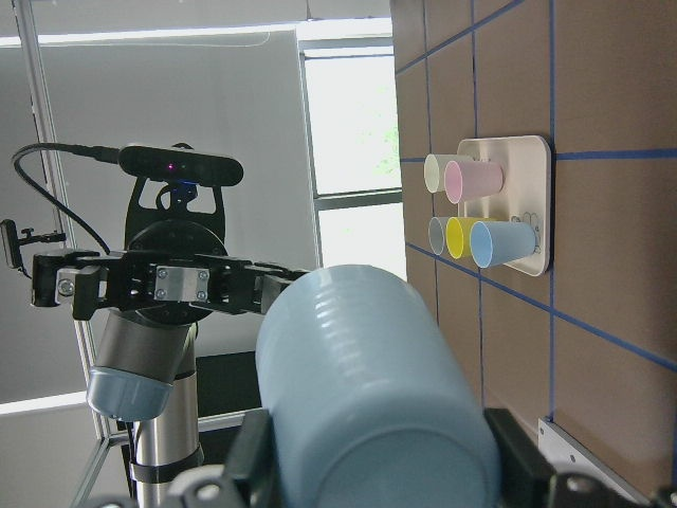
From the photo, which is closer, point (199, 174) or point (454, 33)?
point (199, 174)

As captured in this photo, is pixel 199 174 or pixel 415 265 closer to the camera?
pixel 199 174

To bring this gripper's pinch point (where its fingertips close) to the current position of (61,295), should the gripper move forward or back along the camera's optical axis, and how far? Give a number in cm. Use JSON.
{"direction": "forward", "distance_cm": 7.8}

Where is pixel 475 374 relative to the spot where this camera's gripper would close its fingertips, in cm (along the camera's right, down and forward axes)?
(28.1, 21.5, 93.2)

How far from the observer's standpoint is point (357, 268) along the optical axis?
0.584 feet

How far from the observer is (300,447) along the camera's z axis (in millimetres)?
117

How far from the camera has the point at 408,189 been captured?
1387 mm

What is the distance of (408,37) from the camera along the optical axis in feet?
4.07

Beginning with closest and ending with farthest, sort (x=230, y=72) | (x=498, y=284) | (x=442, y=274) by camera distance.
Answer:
(x=498, y=284), (x=442, y=274), (x=230, y=72)

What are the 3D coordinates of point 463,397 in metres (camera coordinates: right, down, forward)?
(0.031, 0.038, 0.125)

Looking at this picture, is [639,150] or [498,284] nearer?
[639,150]

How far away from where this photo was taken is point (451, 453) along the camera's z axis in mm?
119

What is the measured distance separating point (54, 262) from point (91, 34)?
7.318ft

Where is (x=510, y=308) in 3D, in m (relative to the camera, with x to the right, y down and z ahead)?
(0.306, 0.106, 0.903)

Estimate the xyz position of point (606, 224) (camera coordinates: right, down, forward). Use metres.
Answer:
(0.337, -0.033, 0.629)

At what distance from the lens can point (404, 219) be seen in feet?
4.76

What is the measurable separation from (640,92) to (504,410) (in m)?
0.54

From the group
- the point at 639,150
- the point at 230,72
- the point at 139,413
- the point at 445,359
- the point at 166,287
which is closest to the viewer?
the point at 445,359

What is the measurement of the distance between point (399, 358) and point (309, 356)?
26mm

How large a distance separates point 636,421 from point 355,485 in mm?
644

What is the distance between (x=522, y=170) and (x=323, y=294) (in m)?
0.72

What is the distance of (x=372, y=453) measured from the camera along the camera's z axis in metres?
0.12

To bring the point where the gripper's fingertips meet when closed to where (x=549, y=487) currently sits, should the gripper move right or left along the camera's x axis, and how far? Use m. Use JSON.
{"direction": "right", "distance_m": 0.035}

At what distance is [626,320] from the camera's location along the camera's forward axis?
0.61 metres

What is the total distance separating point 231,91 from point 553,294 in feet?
6.17

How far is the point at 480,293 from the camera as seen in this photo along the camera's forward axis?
1.02 metres

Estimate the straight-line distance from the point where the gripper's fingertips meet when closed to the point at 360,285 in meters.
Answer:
0.05
